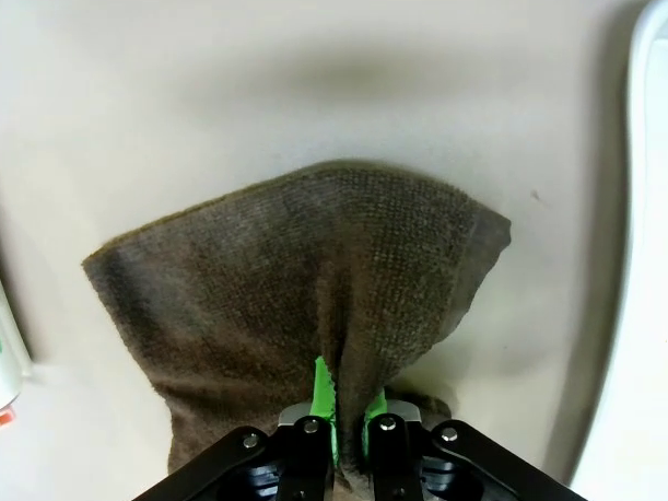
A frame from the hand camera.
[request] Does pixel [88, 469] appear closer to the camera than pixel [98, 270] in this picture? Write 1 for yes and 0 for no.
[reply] 0
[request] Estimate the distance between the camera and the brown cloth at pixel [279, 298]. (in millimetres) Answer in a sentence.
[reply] The image puts the brown cloth at pixel [279, 298] at a depth of 135 millimeters.
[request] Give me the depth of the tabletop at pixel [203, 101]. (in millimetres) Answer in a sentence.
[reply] The tabletop at pixel [203, 101] lies at roughly 130 millimeters from the camera.
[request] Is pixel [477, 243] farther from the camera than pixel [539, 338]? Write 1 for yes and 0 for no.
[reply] 0
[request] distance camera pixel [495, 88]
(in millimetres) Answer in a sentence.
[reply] The distance between the camera and pixel [495, 88] comes out to 122 millimeters.
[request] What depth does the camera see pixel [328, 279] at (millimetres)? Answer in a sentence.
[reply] The range from the camera to pixel [328, 279] is 129 millimeters.
